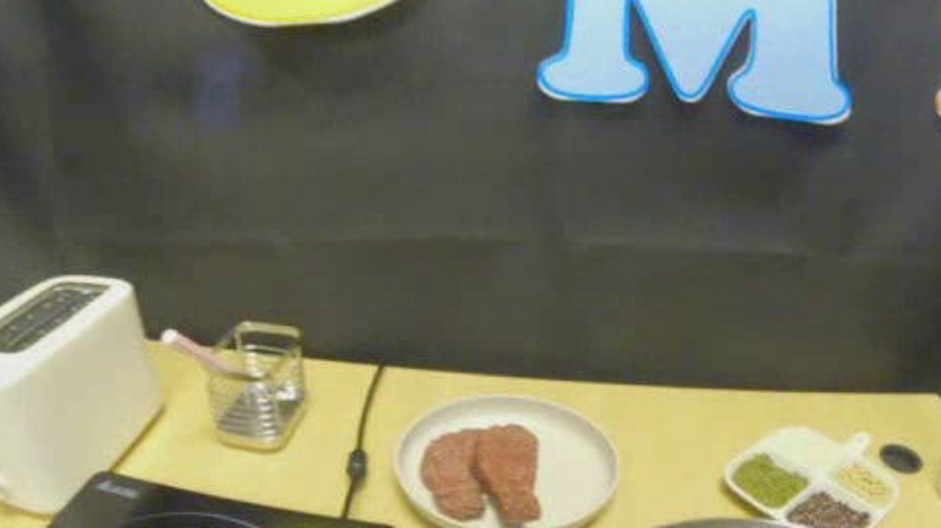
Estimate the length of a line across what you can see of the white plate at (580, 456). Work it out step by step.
Actual size: about 22.3 cm
Edges: (395, 470), (617, 470)
Size in pixels = 617 - 395 = 222 px
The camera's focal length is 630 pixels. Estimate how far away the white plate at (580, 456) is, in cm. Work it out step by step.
Depth = focal length * actual size / size in pixels = 630 * 22.3 / 222 = 63.3 cm
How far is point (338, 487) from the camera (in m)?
0.58
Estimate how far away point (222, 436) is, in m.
0.63
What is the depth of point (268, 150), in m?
0.73
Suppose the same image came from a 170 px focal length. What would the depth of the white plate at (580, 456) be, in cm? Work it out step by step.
Depth = focal length * actual size / size in pixels = 170 * 22.3 / 222 = 17.1 cm
